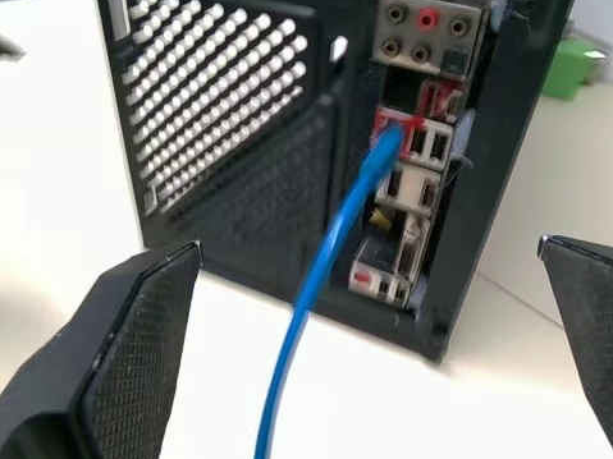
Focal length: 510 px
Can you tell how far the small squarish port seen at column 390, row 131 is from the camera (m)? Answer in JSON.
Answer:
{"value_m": 0.199}
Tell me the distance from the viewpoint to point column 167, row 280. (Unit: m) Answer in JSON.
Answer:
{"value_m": 0.084}
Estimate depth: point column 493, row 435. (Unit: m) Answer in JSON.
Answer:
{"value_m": 0.237}
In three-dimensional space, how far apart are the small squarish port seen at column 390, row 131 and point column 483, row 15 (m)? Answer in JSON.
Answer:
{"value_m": 0.055}
